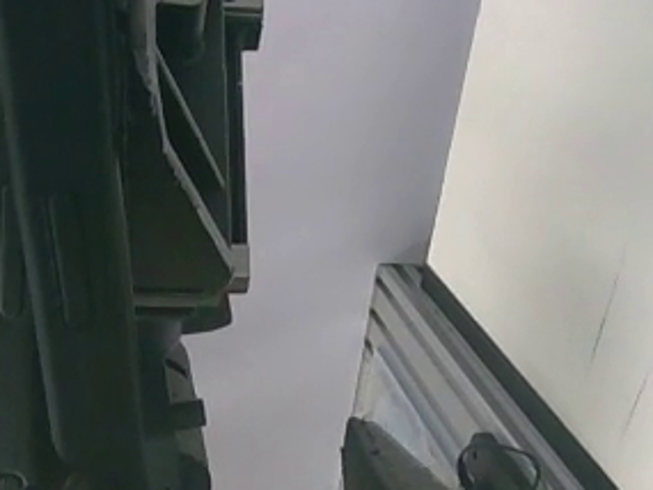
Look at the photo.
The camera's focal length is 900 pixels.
Depth comparison of point 120,358 and point 507,424: the farther is point 507,424.
Along the camera's viewing axis, point 129,413 is 11.4 centimeters out.
From the viewpoint, point 253,156 is farther than point 216,33 by approximately 47.0 centimeters.
Judging by eye, point 115,234 is 10.5 centimeters from the camera.
Point 530,321 is at a depth of 52.8 centimeters.
